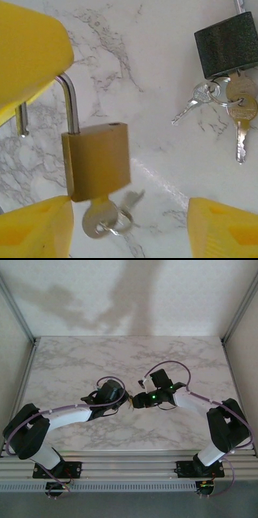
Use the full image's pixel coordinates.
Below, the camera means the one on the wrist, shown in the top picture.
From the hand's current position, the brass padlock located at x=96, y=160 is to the left.
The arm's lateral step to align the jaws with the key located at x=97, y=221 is 0.012 m to the left.
